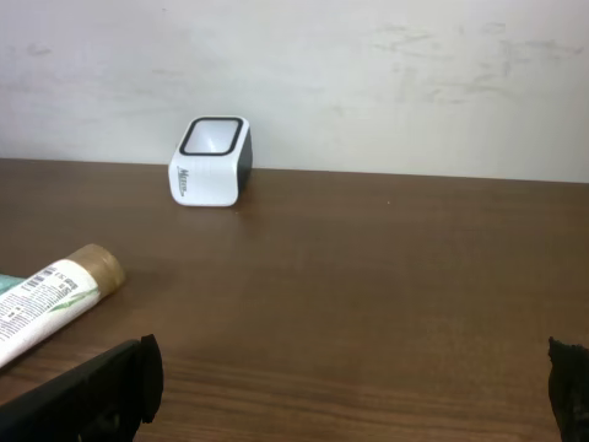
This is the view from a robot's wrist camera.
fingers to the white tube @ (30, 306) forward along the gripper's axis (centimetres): 17.5
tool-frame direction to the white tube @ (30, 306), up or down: down
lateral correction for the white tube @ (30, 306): left
